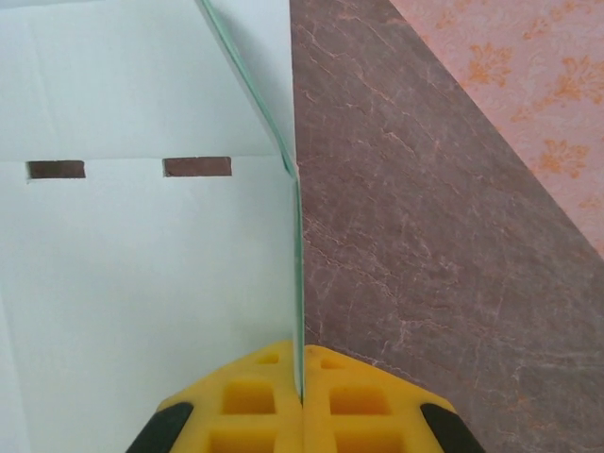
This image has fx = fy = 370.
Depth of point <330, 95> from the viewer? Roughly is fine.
approx. 14 in
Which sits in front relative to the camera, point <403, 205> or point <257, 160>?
point <257, 160>
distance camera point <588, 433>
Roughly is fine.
approx. 15 in
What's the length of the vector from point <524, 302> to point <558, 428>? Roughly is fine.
approx. 5 in
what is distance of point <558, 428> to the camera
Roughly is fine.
approx. 14 in
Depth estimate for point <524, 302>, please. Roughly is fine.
approx. 15 in
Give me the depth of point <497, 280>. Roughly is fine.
approx. 15 in
